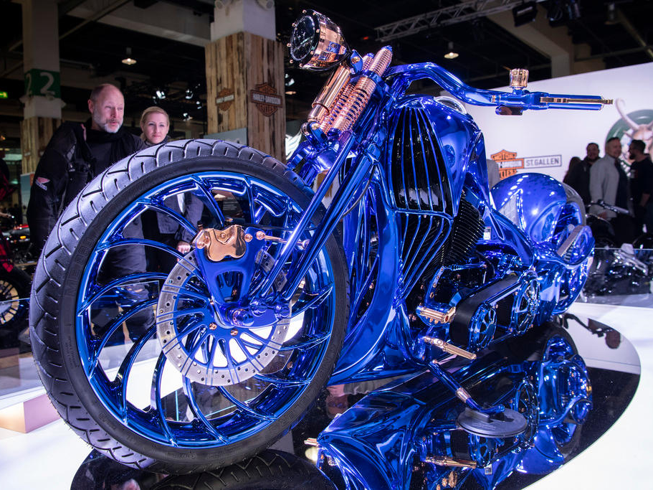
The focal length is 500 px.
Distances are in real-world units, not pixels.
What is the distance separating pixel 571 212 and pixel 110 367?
277 cm

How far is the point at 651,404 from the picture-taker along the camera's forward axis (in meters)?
2.00

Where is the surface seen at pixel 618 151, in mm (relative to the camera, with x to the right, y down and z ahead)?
(3644, -1161, 6295)

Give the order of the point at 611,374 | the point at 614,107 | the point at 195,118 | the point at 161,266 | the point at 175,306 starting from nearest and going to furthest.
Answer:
the point at 175,306, the point at 611,374, the point at 161,266, the point at 614,107, the point at 195,118

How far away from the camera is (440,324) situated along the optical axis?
1911 mm

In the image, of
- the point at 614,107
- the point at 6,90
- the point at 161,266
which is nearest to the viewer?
the point at 161,266

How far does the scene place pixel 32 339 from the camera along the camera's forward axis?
1145 mm

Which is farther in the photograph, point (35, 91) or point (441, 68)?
point (35, 91)

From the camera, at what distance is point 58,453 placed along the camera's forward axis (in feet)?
5.37

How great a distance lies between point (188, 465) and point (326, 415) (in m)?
0.70

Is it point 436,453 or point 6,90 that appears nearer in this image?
point 436,453

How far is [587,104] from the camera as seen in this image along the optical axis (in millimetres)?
2193

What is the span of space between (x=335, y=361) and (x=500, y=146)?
8.36m

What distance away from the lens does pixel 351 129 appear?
158cm

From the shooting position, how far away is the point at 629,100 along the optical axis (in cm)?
806

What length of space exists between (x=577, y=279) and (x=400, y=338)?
1.66m

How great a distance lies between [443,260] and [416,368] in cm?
42

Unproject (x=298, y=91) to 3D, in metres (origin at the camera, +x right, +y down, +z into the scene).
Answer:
(-0.86, -4.72, 15.47)

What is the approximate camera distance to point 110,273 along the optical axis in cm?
298

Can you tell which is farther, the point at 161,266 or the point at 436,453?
the point at 161,266

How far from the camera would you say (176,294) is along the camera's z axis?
1.29 m

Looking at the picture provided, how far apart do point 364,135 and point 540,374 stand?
143 cm

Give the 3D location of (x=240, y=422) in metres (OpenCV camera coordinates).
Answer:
(-0.25, 0.52, 1.47)
